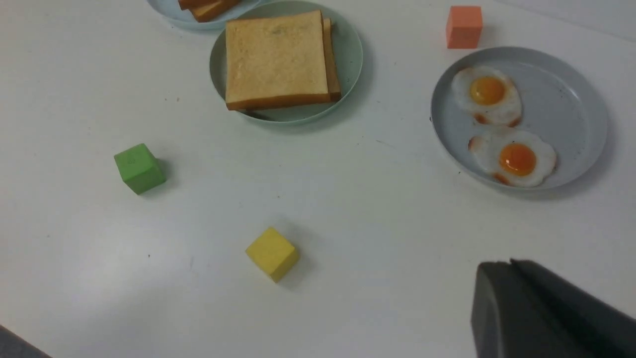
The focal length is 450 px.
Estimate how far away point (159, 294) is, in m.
0.454
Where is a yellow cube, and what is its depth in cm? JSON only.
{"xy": [273, 253], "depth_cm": 42.8}
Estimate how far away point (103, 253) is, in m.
0.475
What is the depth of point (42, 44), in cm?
60.4
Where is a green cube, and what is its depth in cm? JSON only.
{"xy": [139, 168], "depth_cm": 47.6}
